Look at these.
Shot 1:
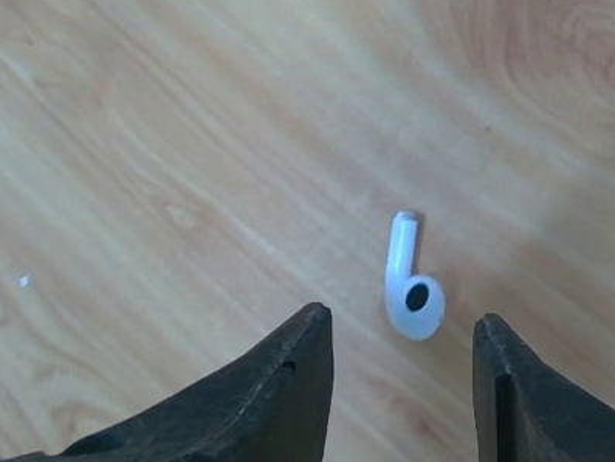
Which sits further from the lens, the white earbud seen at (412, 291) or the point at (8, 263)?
The point at (8, 263).
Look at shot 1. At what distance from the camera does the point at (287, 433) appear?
4.1 inches.
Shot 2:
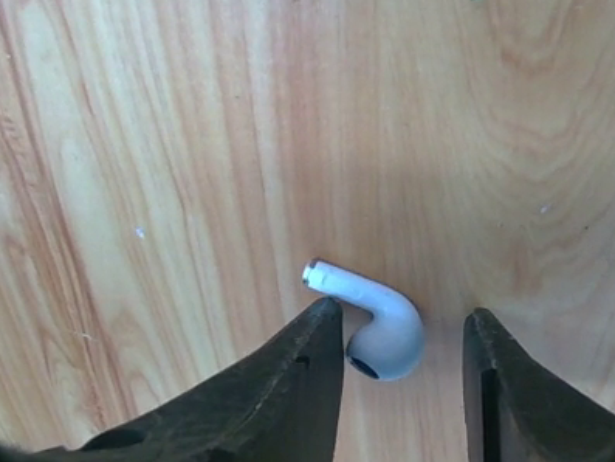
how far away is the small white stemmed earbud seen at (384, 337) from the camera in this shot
5.9 inches.
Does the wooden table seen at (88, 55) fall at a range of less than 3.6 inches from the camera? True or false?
False.
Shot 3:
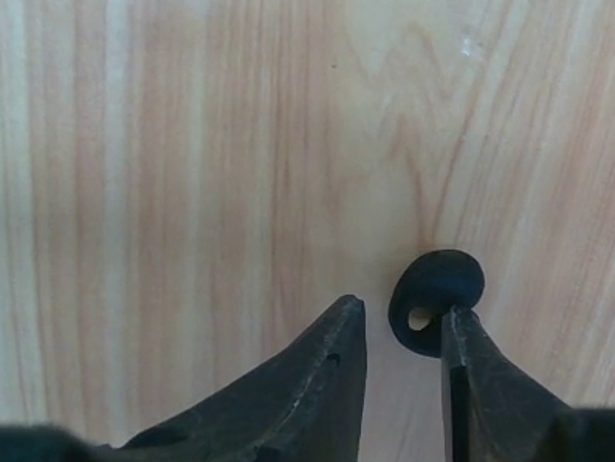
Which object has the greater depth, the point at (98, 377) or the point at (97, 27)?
The point at (98, 377).
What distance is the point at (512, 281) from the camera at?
6.2 inches.
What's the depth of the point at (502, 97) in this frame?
5.5 inches.
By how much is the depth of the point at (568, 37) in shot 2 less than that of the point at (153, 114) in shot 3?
1.2 inches.
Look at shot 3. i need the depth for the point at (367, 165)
5.7 inches.
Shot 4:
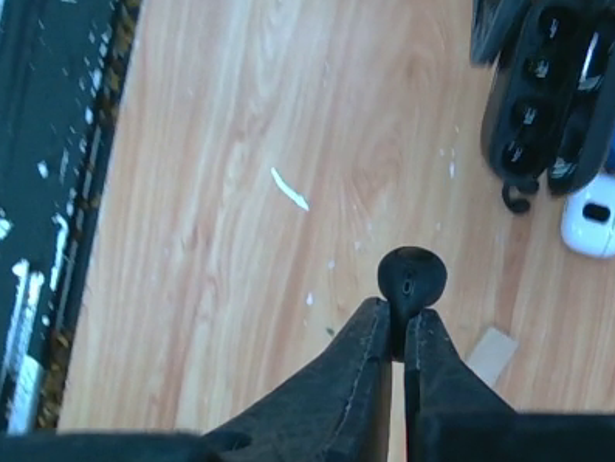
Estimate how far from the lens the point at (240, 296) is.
17.3 inches.
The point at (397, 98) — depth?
17.0 inches.
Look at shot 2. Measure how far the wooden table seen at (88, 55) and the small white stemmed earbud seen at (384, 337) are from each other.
3.3 inches.
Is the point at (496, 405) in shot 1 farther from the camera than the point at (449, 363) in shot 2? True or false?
False.
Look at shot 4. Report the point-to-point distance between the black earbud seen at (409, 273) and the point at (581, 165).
4.1 inches.
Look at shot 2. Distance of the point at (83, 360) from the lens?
7.3 inches.
